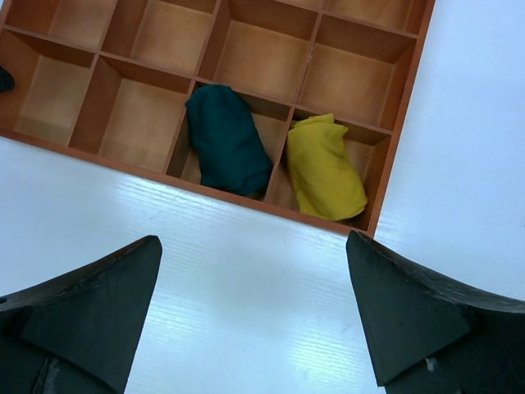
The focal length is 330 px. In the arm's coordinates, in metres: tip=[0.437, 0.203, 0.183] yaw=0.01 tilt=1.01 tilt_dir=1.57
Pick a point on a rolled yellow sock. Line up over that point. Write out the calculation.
Rolled yellow sock: at (324, 168)
Spot straight below the gripper: (258, 242)
Error right in the picture ≈ 0.053 m
Error up in the picture ≈ 0.055 m
Picture right, in the arm's axes = (cos(yaw), sin(yaw)) = (cos(0.01), sin(0.01)) = (1.000, 0.010)
Picture up, in the arm's axes = (-sin(yaw), cos(yaw)) = (-0.010, 1.000)
Move = error right × picture right + error up × picture up = 0.053 × (1.000, 0.010) + 0.055 × (-0.010, 1.000) = (0.052, 0.056) m
New position = tip + move = (0.437, 0.203) + (0.052, 0.056) = (0.489, 0.259) m
Length of the move = √(0.052² + 0.056²) = 0.076 m
Lined up before the move (within 0.02 m)? 0.076 ≥ 0.02, so no
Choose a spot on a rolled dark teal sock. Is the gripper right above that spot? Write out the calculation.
Rolled dark teal sock: at (228, 139)
Spot straight below the gripper: (258, 242)
Error right in the picture ≈ -0.021 m
Error up in the picture ≈ 0.079 m
Picture right, in the arm's axes = (cos(yaw), sin(yaw)) = (cos(0.01), sin(0.01)) = (1.000, 0.010)
Picture up, in the arm's axes = (-sin(yaw), cos(yaw)) = (-0.010, 1.000)
Move = error right × picture right + error up × picture up = -0.021 × (1.000, 0.010) + 0.079 × (-0.010, 1.000) = (-0.022, 0.079) m
New position = tip + move = (0.437, 0.203) + (-0.022, 0.079) = (0.415, 0.282) m
Length of the move = √((-0.022)² + 0.079²) = 0.082 m
Lined up (within 0.02 m)? 0.082 ≥ 0.02, so no
